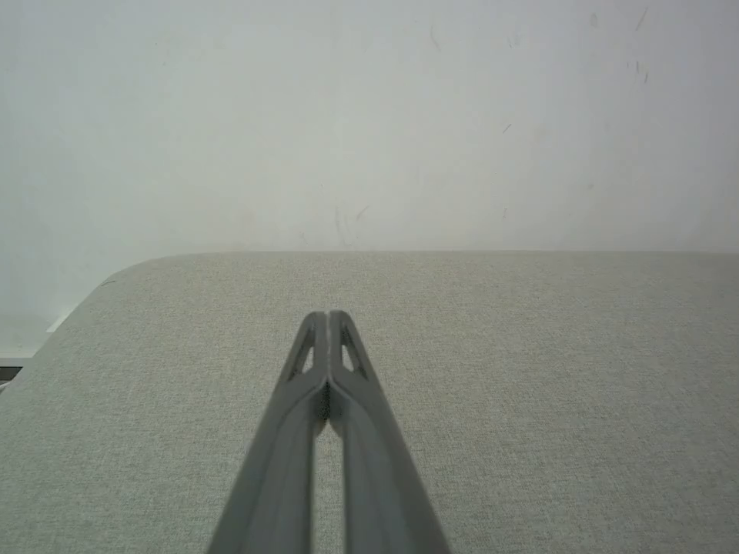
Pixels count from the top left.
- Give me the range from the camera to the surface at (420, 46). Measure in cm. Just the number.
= 49
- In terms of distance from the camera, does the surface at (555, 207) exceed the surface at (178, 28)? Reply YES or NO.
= YES
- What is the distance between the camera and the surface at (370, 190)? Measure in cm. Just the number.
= 60
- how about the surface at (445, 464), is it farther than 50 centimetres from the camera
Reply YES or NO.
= NO
